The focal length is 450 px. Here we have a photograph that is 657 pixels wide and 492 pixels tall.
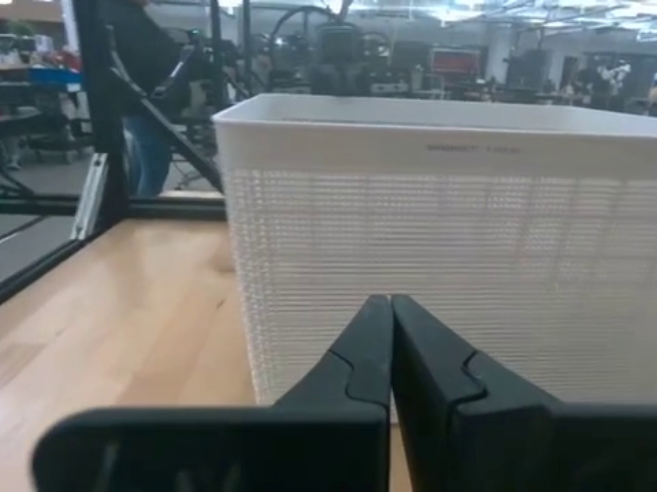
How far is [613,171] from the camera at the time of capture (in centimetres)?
24.5

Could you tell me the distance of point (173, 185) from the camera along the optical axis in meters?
0.847

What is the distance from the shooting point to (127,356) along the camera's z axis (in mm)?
402

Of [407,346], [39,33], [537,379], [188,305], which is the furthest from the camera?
[39,33]

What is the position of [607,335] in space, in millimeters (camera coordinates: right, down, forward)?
(192, 62, 296)

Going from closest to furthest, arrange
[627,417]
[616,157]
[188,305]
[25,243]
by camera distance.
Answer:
1. [627,417]
2. [616,157]
3. [188,305]
4. [25,243]

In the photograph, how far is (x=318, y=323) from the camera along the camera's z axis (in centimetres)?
29.1

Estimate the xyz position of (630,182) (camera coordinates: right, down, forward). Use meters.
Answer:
(0.175, -0.037, 0.248)

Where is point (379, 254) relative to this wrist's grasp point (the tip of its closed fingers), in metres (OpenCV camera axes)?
(0.016, -0.013, 0.161)

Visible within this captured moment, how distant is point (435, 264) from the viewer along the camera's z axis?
27.3cm

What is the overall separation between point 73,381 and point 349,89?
40.6 centimetres

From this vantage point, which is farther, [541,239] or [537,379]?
[537,379]

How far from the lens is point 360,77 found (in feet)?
1.732

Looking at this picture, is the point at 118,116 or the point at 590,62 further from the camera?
the point at 590,62

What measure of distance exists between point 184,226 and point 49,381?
39.2 cm

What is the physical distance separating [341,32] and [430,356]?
1.814ft

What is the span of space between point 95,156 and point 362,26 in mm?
467

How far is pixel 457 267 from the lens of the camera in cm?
27.3

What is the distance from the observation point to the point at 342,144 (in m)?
0.241

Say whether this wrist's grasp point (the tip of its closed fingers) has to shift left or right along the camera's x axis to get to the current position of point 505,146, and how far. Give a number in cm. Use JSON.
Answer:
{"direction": "right", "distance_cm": 8.2}

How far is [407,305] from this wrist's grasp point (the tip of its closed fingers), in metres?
0.011

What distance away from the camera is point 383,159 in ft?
0.801

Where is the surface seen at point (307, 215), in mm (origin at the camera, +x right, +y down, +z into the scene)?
(-12, -18, 259)

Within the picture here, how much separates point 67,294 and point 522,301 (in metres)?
0.474

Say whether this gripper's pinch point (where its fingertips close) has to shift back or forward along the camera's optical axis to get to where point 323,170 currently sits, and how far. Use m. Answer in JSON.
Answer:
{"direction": "forward", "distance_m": 0.139}

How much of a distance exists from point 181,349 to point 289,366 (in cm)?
15.4

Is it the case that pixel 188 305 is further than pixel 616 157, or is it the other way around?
pixel 188 305
